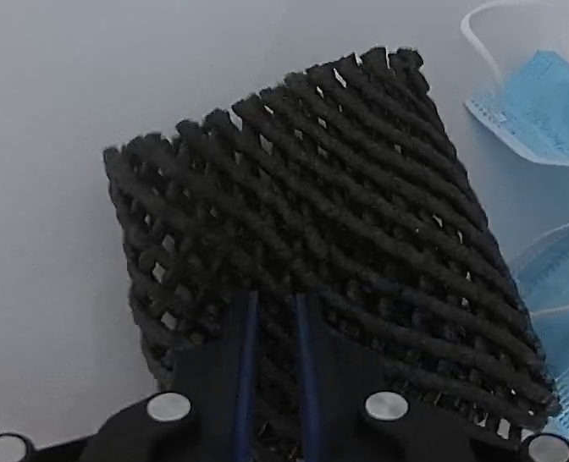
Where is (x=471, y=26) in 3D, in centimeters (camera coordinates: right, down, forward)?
(7.8, -8.3, 19.3)

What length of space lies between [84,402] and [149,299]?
0.149 feet

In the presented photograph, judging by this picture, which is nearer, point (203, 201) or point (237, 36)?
point (203, 201)

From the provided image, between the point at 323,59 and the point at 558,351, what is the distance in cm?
12.8

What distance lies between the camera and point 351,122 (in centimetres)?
13.4

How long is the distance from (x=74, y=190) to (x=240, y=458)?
10.5 cm

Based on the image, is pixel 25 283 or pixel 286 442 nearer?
pixel 286 442

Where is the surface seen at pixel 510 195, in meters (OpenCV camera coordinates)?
(0.084, -0.012, 0.181)

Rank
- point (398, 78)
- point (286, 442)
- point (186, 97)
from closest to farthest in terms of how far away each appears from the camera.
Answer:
point (286, 442) < point (398, 78) < point (186, 97)

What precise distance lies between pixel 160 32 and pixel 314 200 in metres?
0.09

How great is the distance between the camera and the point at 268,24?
17.3cm

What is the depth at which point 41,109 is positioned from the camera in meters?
0.15

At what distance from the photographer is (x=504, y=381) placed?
0.12m

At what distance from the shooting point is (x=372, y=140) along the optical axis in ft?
0.43

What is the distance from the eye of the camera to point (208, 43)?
166 mm

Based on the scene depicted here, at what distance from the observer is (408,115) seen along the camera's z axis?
0.446ft

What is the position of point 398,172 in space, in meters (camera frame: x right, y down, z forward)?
(0.030, -0.015, 0.133)

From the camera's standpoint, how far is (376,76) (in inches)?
5.40

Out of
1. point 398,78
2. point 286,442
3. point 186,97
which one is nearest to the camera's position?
point 286,442

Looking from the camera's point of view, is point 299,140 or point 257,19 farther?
point 257,19

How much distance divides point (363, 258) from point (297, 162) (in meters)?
0.03

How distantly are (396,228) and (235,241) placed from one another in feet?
0.13

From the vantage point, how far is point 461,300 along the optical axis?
127 mm
